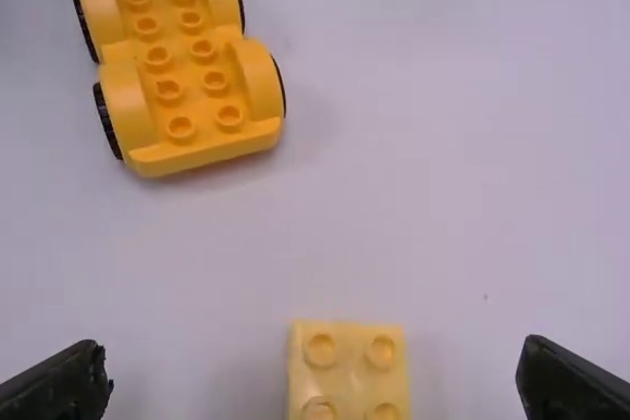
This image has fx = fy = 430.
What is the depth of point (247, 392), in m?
0.125
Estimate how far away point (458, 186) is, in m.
0.171
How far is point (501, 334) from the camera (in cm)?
14.4
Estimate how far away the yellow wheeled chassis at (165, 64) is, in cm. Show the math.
True size ≈ 5.4 cm
Opposite edges: (99, 79), (261, 43)
Apparent size = √((261 − 99)² + (79 − 43)²) = 166 px
Depth = focal length × true size / apparent size = 430 × 5.4 / 166 = 14.0 cm
